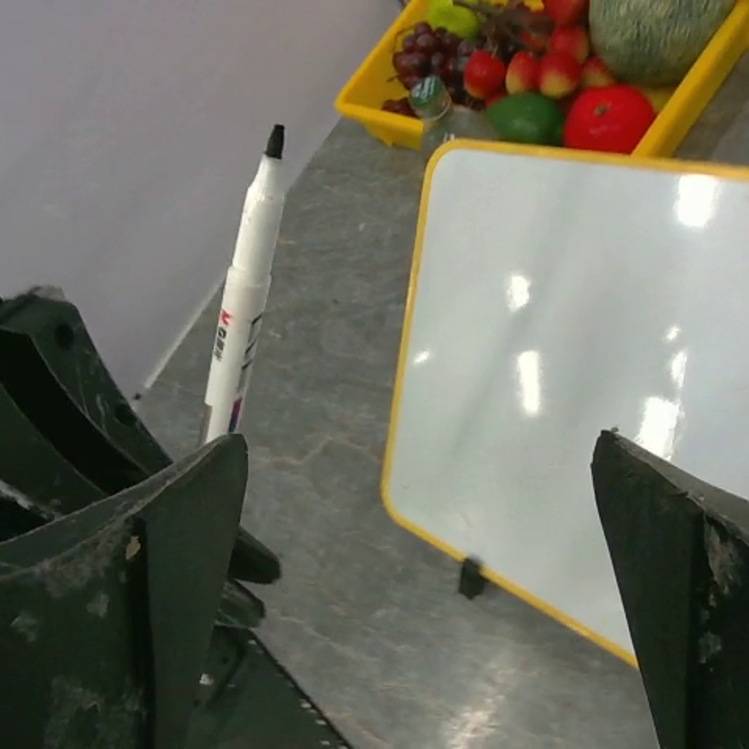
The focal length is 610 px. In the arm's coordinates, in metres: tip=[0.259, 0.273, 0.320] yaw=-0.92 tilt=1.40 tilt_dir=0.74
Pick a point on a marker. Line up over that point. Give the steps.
Marker: at (242, 305)
Where the gripper would land: (644, 605)
Offset right in the picture ≈ -0.027 m
Offset up in the picture ≈ 0.028 m
Picture right, in the arm's axes = (cos(yaw), sin(yaw)) = (cos(-0.92), sin(-0.92)) = (0.606, -0.796)
Picture up, in the arm's axes = (-sin(yaw), cos(yaw)) = (0.796, 0.606)
Move = offset right · picture right + offset up · picture up = -0.027 · (0.606, -0.796) + 0.028 · (0.796, 0.606) = (0.006, 0.038) m
New position = tip + move = (0.259, 0.273) + (0.006, 0.038) = (0.265, 0.311) m
Distance to move = √(0.006² + 0.038²) = 0.038 m
Lined up before moving (within 0.02 m)? 0.038 ≥ 0.02, so no
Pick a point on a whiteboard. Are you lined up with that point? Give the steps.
Whiteboard: at (679, 312)
Where the gripper would land: (644, 605)
Offset right in the picture ≈ 0.063 m
Offset up in the picture ≈ 0.121 m
Picture right, in the arm's axes = (cos(yaw), sin(yaw)) = (cos(-0.92), sin(-0.92)) = (0.606, -0.796)
Picture up, in the arm's axes = (-sin(yaw), cos(yaw)) = (0.796, 0.606)
Move = offset right · picture right + offset up · picture up = 0.063 · (0.606, -0.796) + 0.121 · (0.796, 0.606) = (0.134, 0.023) m
New position = tip + move = (0.259, 0.273) + (0.134, 0.023) = (0.393, 0.296) m
Distance to move = √(0.134² + 0.023²) = 0.136 m
Lined up (within 0.02 m)? 0.136 ≥ 0.02, so no
